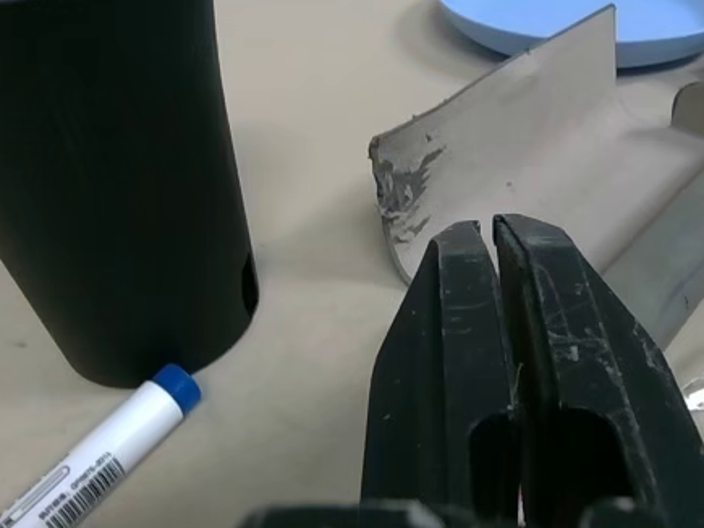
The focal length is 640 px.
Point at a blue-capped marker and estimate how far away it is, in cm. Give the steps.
Pixel: (88, 472)
Opposite edges: (67, 455), (105, 497)
Size in the image = √((105 - 67)² + (497 - 455)²) = 57 px
Physical size ≈ 1.3 cm
Depth = focal length · physical size / size in the image = 640 · 1.3 / 57 = 14.6 cm
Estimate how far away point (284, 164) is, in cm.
26.7
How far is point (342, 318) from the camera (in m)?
0.195
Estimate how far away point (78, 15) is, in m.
0.112
